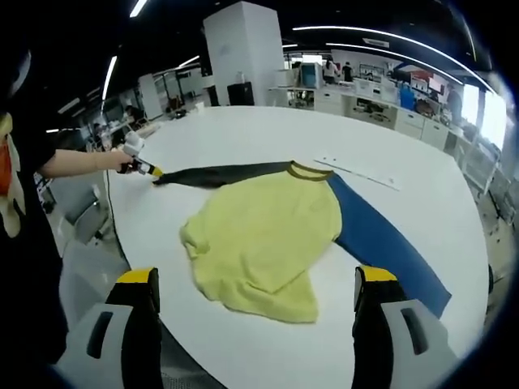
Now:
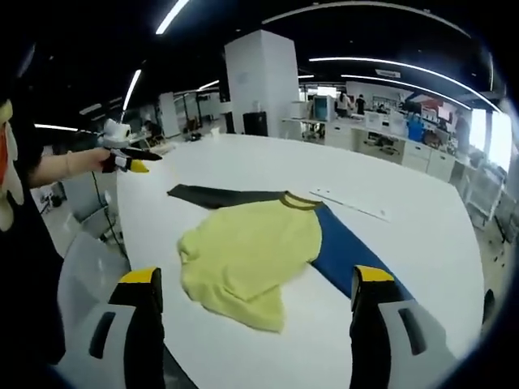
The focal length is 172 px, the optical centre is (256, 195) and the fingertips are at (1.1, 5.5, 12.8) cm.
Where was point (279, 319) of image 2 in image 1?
[313, 307]
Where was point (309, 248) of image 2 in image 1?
[329, 224]
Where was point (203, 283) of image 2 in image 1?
[220, 279]
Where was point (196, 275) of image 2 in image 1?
[210, 271]
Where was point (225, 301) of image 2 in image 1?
[250, 297]
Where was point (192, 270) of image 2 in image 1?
[204, 264]
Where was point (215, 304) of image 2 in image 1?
[238, 302]
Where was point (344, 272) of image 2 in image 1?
[369, 248]
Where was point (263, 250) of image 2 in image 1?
[280, 231]
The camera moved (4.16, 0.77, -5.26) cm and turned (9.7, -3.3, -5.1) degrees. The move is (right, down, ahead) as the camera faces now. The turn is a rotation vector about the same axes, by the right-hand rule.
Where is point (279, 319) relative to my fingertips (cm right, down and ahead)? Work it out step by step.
Same point in image 1: (313, 307)
Lens distortion: large, but it has little effect on this depth
With the camera's turn undone = (313, 307) rotated by (-9.7, 3.3, 5.1) degrees = (320, 364)
Parallax in y = 364 - 319 = 45 px
Pixels from centre = 364 - 195 = 169 px
Depth = (focal length * move down - pixels from centre * move ahead) / parallax = (172 * 0.77 - 169 * (-5.26)) / 45 = (132.44 - (-888.94)) / 45 = 1021.38 / 45 = 22.7 cm
Right of the camera ~ 3.9 cm
Down from the camera ~ 20.4 cm
Offset = (right, down, depth) - fingertips = (3.9, 20.4, 22.7) - (1.1, 5.5, 12.8) = (2.8, 14.9, 9.9) cm
Would the fingertips close on that exact spot? no
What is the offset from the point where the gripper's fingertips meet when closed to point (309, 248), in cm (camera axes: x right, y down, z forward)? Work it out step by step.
Same point in image 1: (329, 224)
Lens distortion: too large to triangulate
Depth by eye ~ 34.5 cm
Right of the camera ~ 11.4 cm
Down from the camera ~ 11.4 cm
Offset = (right, down, depth) - fingertips = (11.4, 11.4, 34.5) - (1.1, 5.5, 12.8) = (10.3, 5.9, 21.7) cm
Would the fingertips close on that exact spot? no
